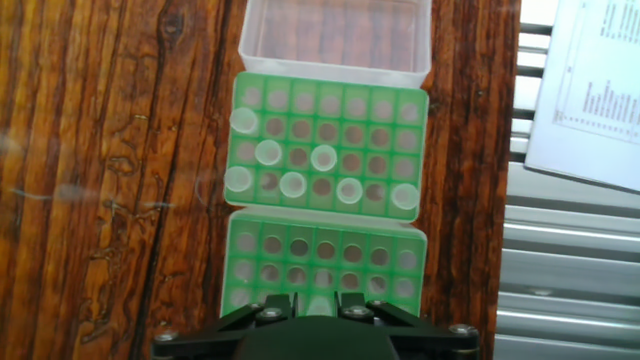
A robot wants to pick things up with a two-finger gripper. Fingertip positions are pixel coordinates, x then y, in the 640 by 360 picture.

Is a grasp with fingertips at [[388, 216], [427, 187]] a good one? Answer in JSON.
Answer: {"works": true}

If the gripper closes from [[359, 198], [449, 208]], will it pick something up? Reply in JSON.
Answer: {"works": false, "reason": "blocked"}

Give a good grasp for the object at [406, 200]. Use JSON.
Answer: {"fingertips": [[379, 201], [430, 194]]}

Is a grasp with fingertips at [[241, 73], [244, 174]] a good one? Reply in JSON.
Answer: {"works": true}

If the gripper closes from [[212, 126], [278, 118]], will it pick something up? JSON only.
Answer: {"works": true}

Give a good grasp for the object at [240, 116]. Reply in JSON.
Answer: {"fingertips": [[222, 143], [268, 103]]}

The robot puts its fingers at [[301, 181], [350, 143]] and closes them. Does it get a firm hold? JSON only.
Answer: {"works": true}

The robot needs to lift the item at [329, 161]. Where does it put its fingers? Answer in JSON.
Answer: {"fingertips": [[304, 187], [343, 131]]}

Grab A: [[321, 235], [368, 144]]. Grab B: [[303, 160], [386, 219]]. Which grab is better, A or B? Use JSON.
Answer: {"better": "A", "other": "blocked"}

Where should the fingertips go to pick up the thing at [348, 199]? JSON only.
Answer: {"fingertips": [[321, 208], [374, 170]]}

